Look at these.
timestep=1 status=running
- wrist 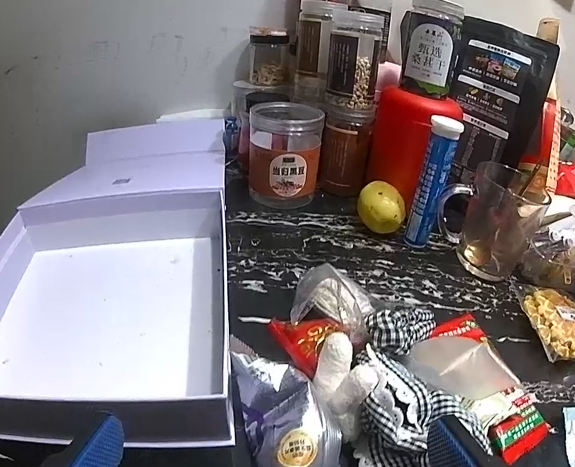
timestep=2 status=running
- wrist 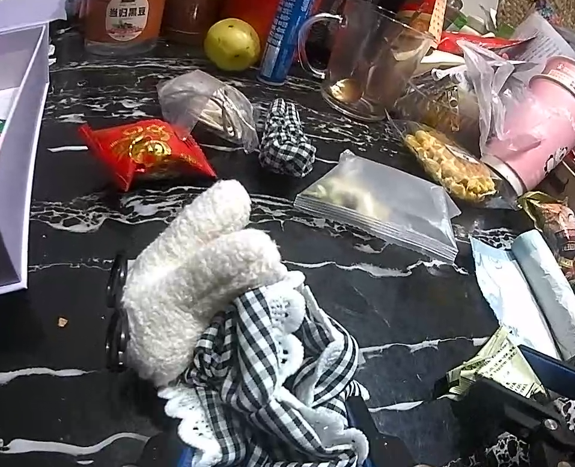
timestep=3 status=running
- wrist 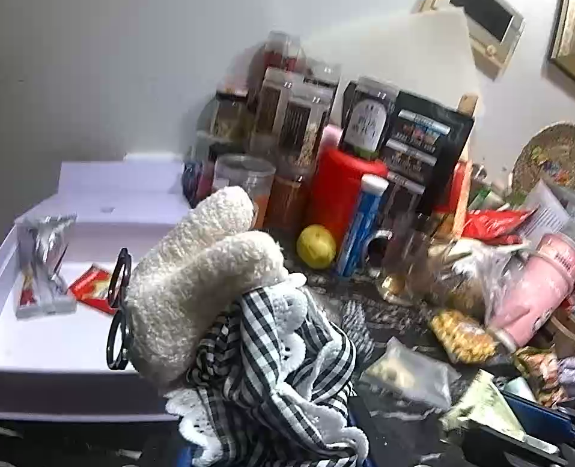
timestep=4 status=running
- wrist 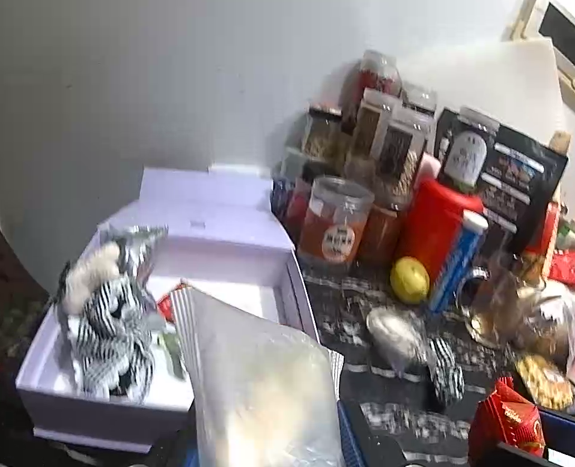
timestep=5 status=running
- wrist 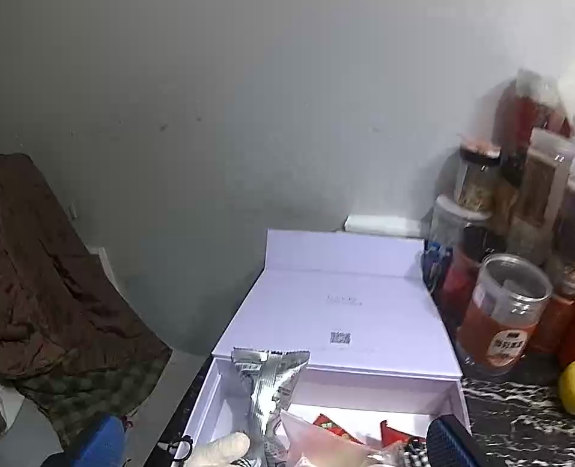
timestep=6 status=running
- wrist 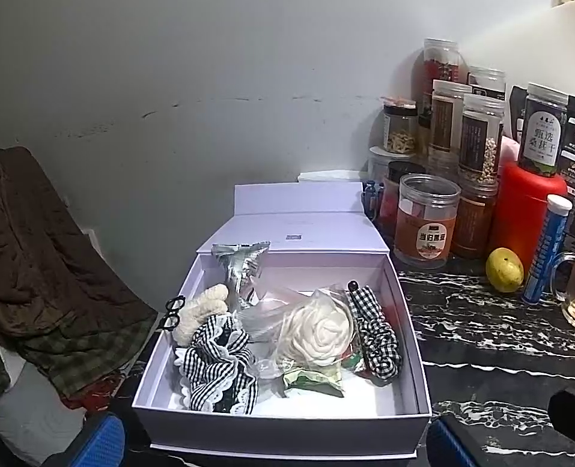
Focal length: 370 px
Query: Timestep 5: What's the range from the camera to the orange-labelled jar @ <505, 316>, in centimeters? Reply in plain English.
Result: 31.3 cm from the camera.
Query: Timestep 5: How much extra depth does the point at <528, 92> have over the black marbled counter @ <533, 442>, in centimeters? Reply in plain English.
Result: by 11.0 cm
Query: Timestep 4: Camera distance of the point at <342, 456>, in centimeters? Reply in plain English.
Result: I'd say 9.1 cm.
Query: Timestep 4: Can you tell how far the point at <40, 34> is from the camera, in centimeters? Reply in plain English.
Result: Roughly 53.9 cm from the viewpoint.
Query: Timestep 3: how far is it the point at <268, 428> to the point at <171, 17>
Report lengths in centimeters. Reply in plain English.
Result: Close to 67.8 cm.
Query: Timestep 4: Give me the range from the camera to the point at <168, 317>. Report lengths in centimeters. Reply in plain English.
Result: 34.3 cm or so.
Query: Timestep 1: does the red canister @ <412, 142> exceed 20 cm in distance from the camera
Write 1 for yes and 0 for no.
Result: 1
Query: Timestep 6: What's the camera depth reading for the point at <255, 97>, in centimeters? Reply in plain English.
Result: It's 65.6 cm away.
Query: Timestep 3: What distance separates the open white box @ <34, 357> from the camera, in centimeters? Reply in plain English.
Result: Close to 25.9 cm.
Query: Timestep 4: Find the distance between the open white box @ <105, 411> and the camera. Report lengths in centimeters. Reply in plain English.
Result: Looks like 19.6 cm.
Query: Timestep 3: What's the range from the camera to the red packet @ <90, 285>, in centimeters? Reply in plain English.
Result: About 35.2 cm from the camera.
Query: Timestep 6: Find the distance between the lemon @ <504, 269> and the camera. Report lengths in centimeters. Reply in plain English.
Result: Roughly 41.0 cm.
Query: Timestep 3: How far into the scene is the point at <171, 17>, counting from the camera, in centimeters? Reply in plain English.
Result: Around 55.6 cm.
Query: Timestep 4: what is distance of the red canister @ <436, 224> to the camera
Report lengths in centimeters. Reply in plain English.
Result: It's roughly 47.3 cm from the lens.
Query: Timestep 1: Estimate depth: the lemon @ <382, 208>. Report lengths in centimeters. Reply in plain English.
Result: It's about 38.3 cm away.
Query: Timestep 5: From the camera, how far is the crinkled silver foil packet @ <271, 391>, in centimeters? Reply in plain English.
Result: The depth is 26.9 cm.
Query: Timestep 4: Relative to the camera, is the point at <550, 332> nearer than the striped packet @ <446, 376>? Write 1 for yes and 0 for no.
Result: 0
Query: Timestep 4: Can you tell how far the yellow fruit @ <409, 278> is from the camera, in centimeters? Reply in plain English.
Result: The camera is 45.6 cm from the yellow fruit @ <409, 278>.
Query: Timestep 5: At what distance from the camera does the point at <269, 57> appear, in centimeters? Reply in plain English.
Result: 49.5 cm, roughly.
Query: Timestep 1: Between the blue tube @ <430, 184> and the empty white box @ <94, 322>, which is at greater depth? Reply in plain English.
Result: The blue tube, it's more distant.
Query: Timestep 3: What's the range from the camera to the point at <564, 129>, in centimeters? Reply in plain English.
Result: 57.0 cm from the camera.
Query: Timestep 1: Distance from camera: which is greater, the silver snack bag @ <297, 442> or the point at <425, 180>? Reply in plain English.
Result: That's the point at <425, 180>.
